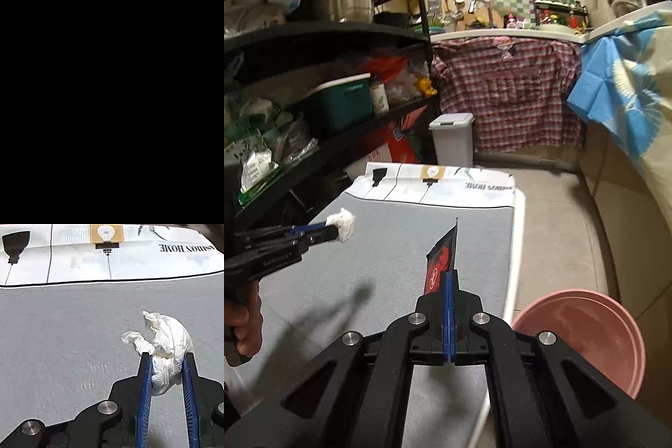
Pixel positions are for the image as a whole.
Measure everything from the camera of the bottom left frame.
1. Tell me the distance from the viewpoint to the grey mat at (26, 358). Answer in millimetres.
274mm
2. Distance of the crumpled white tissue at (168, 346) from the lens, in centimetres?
12.5cm
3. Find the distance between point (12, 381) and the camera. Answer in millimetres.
254mm
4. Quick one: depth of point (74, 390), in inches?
9.9in
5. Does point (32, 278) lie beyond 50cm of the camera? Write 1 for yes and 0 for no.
0
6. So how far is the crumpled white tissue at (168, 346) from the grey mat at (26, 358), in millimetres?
197mm
